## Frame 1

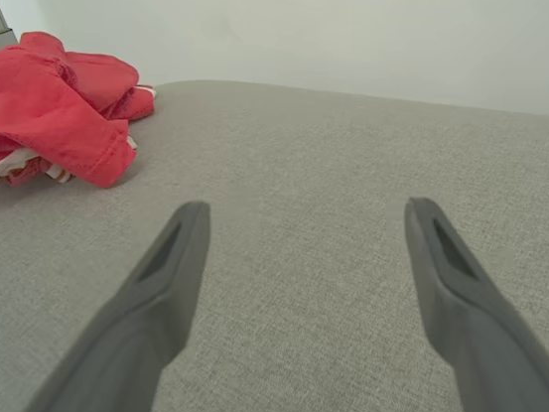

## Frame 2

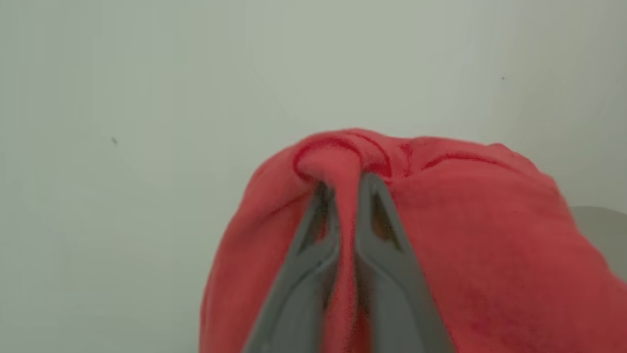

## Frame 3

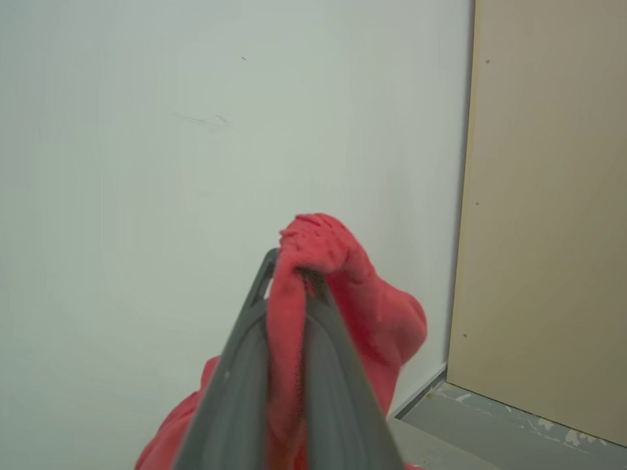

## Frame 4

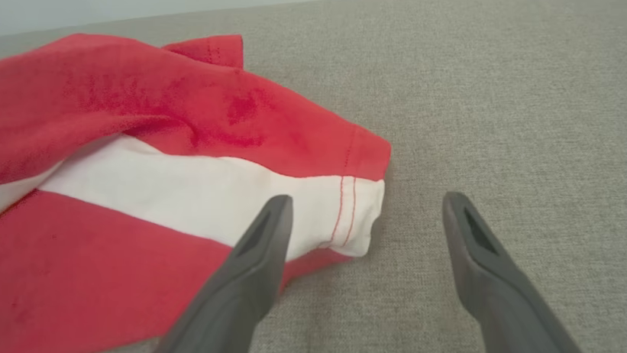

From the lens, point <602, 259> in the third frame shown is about 86.6 cm away.
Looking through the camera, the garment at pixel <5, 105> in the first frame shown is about 37.1 cm away.
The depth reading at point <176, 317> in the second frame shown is 59.3 cm.
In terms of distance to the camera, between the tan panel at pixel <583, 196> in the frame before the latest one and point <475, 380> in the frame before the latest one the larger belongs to point <475, 380> in the frame before the latest one.
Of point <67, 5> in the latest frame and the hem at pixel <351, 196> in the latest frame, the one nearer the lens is the hem at pixel <351, 196> in the latest frame.
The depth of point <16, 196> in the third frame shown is 32.8 cm.
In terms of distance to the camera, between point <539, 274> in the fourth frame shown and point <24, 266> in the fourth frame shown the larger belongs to point <24, 266> in the fourth frame shown.
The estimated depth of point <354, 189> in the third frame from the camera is 75.5 cm.
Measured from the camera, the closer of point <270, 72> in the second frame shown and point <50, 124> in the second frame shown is point <50, 124> in the second frame shown.
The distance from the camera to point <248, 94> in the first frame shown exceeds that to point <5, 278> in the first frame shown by 20.8 cm.
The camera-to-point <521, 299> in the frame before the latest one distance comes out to 100.2 cm.
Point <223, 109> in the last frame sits 20.5 cm from the camera.
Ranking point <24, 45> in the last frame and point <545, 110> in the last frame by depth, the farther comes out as point <24, 45> in the last frame.
